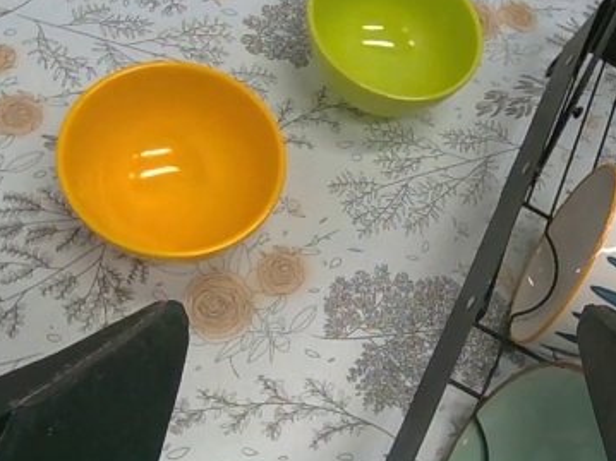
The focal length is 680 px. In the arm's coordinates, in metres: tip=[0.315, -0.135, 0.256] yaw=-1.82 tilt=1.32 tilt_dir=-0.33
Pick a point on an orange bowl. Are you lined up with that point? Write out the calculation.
Orange bowl: pixel (170, 158)
Spot straight below the gripper: (253, 450)
Gap right in the image ≈ -0.063 m
Gap up in the image ≈ 0.150 m
Image right, in the arm's axes = (cos(yaw), sin(yaw)) = (cos(-1.82), sin(-1.82)) = (-0.247, -0.969)
Image up, in the arm's axes = (-sin(yaw), cos(yaw)) = (0.969, -0.247)
Move = gap right · image right + gap up · image up = -0.063 · (-0.247, -0.969) + 0.150 · (0.969, -0.247) = (0.161, 0.024) m
New position = tip + move = (0.315, -0.135) + (0.161, 0.024) = (0.476, -0.111) m
Distance to move = √(0.161² + 0.024²) = 0.163 m
Lined up (within 0.02 m)? 0.163 ≥ 0.02, so no
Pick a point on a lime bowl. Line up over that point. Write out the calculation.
Lime bowl: pixel (395, 29)
Spot straight below the gripper: (253, 450)
Gap right in the image ≈ 0.065 m
Gap up in the image ≈ 0.267 m
Image right, in the arm's axes = (cos(yaw), sin(yaw)) = (cos(-1.82), sin(-1.82)) = (-0.247, -0.969)
Image up, in the arm's axes = (-sin(yaw), cos(yaw)) = (0.969, -0.247)
Move = gap right · image right + gap up · image up = 0.065 · (-0.247, -0.969) + 0.267 · (0.969, -0.247) = (0.243, -0.129) m
New position = tip + move = (0.315, -0.135) + (0.243, -0.129) = (0.558, -0.264) m
Distance to move = √(0.243² + (-0.129)²) = 0.275 m
Lined up before the move (within 0.02 m)? 0.275 ≥ 0.02, so no
